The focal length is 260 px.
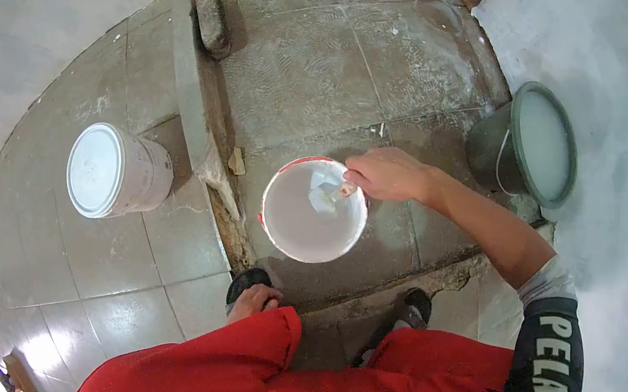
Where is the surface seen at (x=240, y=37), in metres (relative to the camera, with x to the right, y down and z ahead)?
(-0.196, -0.438, 0.600)

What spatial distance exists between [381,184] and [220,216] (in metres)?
0.387

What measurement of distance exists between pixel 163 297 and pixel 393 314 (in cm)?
57.6

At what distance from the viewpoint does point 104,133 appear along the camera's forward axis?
1.168 feet

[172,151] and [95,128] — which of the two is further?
[172,151]

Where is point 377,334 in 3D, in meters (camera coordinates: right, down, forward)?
(0.146, 0.312, 0.520)

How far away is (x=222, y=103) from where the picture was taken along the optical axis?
1.959 feet

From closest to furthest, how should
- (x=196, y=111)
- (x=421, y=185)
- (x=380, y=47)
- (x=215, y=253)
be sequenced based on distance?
1. (x=421, y=185)
2. (x=196, y=111)
3. (x=215, y=253)
4. (x=380, y=47)

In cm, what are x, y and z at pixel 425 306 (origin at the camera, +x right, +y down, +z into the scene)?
(26.9, 25.9, 54.2)

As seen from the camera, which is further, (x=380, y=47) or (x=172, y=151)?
(x=380, y=47)

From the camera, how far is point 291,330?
16.12 inches

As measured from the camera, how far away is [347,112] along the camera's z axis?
2.041 feet

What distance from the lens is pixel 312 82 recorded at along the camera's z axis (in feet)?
2.026

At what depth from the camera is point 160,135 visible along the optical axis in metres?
0.553

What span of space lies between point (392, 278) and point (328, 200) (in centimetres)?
27.5

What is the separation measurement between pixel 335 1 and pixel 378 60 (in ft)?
0.788

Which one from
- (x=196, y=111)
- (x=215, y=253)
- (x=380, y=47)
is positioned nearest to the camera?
(x=196, y=111)

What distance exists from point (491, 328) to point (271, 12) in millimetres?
1118

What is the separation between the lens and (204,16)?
49.4cm

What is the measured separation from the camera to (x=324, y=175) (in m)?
0.602

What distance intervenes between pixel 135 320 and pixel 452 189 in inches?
31.80

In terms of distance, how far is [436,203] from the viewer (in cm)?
31.4

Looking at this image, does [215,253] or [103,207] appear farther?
[215,253]
